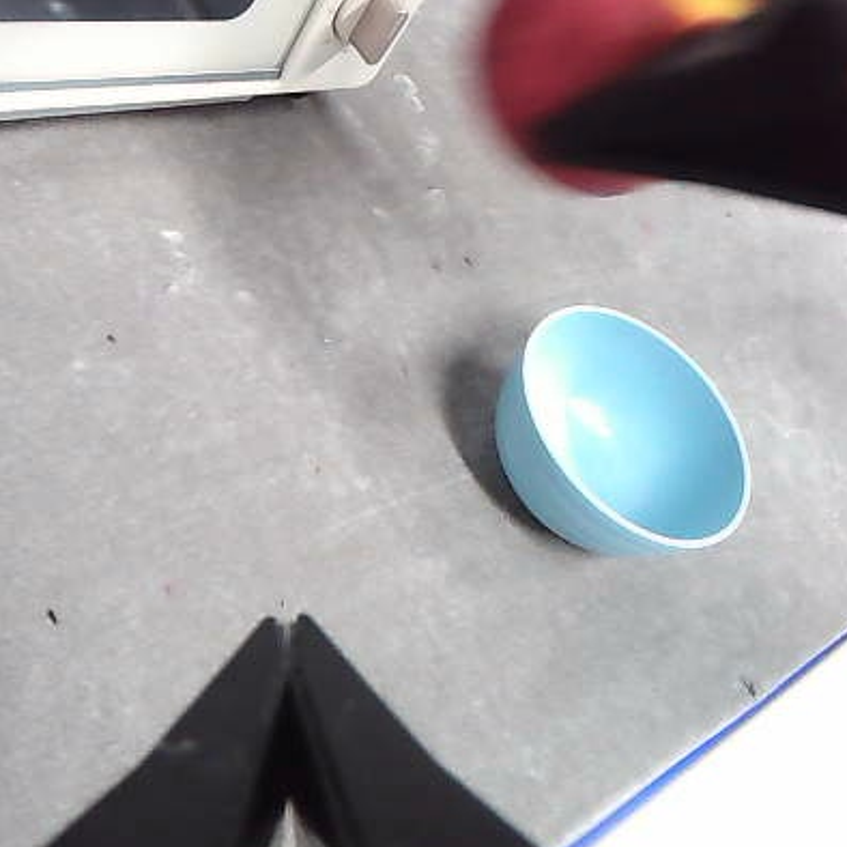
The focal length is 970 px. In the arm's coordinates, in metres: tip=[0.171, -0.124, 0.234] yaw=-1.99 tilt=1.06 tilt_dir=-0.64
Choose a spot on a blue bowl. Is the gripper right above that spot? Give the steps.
Blue bowl: at (628, 428)
Where the gripper would land: below the image
Gap right in the image: about 0.259 m
Gap up in the image: about 0.240 m
Image right, in the arm's axes = (cos(yaw), sin(yaw)) = (cos(-1.99), sin(-1.99)) = (-0.407, -0.913)
Image up, in the arm's axes = (-sin(yaw), cos(yaw)) = (0.913, -0.407)
Move = gap right * image right + gap up * image up = 0.259 * (-0.407, -0.913) + 0.240 * (0.913, -0.407) = (0.114, -0.334) m
Target = tip + move = (0.171, -0.124) + (0.114, -0.334) = (0.285, -0.458) m
Distance to move = sqrt(0.114^2 + (-0.334)^2) = 0.353 m
Lined up (within 0.02 m)? 0.353 >= 0.02, so no
